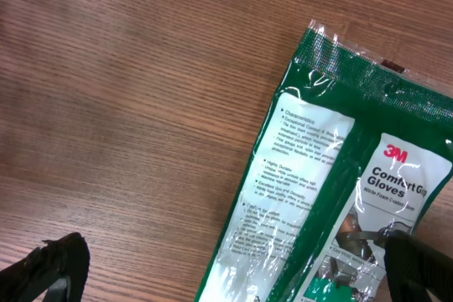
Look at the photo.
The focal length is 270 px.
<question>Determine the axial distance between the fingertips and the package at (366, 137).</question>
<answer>4 in.</answer>
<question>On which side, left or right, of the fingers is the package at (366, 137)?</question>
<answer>Right.</answer>
